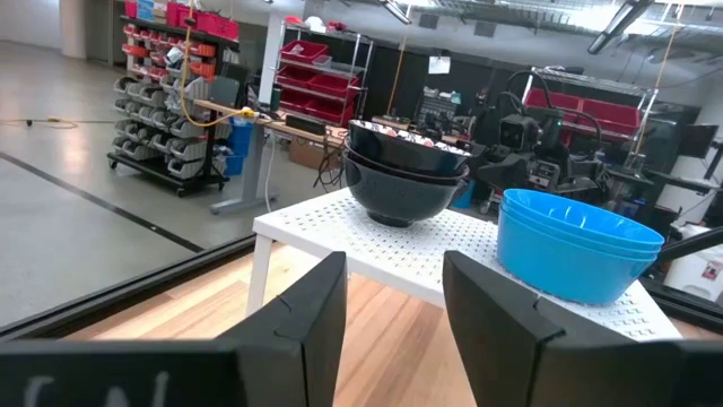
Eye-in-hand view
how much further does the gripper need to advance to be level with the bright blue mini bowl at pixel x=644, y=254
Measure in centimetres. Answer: 12.3 centimetres
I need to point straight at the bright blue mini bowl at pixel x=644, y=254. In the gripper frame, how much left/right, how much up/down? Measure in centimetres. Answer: right by 17.8 centimetres and down by 5.8 centimetres
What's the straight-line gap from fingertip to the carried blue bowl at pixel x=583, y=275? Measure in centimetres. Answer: 20.7 centimetres
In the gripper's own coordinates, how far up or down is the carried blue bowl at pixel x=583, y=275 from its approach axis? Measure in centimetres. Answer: down by 7.7 centimetres
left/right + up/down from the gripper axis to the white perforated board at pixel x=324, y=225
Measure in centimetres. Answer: left by 4.4 centimetres and down by 6.4 centimetres
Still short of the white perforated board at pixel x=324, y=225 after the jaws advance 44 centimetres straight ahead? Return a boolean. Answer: false
